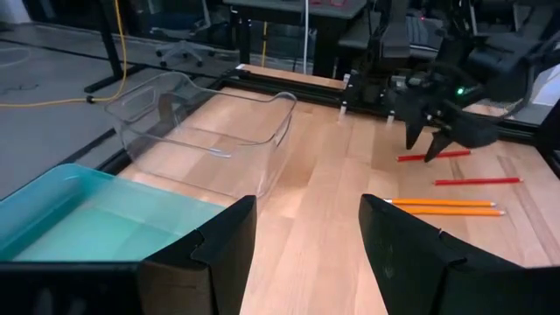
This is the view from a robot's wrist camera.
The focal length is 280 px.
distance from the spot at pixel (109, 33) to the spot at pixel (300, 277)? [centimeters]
~315.9 centimeters
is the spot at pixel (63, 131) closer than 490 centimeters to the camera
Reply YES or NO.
YES
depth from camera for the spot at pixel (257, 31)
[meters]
Approximately 2.624 meters.
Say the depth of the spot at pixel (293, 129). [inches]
Maybe 23.2 inches.
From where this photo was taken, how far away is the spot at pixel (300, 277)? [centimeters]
32.8 centimeters.
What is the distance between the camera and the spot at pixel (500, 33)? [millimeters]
Around 368 millimeters.
